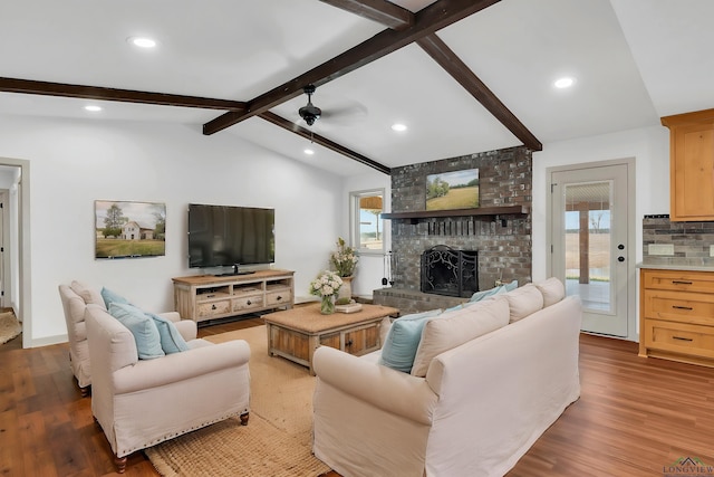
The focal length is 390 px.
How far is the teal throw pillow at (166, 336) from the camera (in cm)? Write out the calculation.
Edges: (149, 312), (168, 354)
Physical size ≈ 27.6 cm
Apparent size = √((168 − 149)² + (354 − 312)²) = 46 px
Depth = focal length × physical size / apparent size = 390 × 27.6 / 46 = 234.0 cm
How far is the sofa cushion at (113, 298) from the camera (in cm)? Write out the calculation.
Edges: (104, 303), (130, 303)
Physical size ≈ 20.1 cm
Apparent size = 130 − 104 = 26 px
Depth = focal length × physical size / apparent size = 390 × 20.1 / 26 = 301.5 cm
